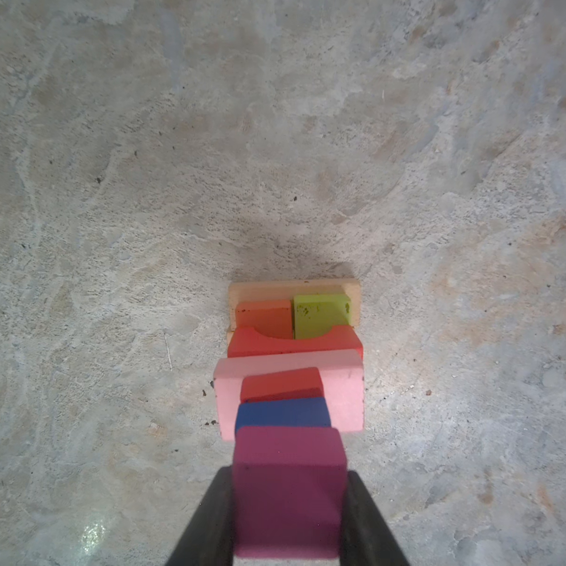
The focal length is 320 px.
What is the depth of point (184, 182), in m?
0.177
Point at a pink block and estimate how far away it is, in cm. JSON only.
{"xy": [289, 474], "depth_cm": 7.6}
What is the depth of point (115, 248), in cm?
18.4
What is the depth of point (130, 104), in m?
0.170
